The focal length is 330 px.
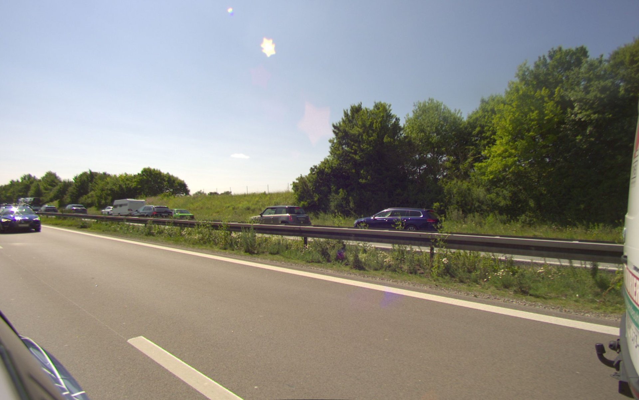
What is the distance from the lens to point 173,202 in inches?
2684

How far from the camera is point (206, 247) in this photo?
11.6 m

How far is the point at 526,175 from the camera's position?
2621cm

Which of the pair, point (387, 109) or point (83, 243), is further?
point (83, 243)

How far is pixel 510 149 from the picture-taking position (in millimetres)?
25751

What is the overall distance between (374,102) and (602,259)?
176cm

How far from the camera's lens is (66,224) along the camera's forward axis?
24.2 meters

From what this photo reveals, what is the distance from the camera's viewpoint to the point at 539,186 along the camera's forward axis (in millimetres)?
26637

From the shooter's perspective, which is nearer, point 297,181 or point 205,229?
point 205,229

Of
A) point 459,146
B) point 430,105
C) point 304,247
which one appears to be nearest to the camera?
point 430,105

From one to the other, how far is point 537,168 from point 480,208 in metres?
5.00

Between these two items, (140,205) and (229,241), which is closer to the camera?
(229,241)

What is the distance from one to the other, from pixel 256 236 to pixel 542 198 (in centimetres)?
2371

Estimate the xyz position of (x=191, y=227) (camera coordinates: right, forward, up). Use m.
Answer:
(-5.21, 14.08, -1.18)

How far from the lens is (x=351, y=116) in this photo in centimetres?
319

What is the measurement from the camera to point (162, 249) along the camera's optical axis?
1118cm

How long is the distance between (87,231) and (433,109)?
2208cm

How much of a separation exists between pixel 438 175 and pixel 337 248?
26.5 m

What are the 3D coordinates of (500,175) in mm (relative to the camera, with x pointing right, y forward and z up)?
(15821, 28326, 1940)

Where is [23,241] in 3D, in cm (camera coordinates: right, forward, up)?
(-1224, 1396, -175)

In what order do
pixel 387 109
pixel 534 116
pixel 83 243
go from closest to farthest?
pixel 387 109
pixel 83 243
pixel 534 116

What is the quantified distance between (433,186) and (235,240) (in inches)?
940

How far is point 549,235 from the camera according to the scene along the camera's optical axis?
808 inches
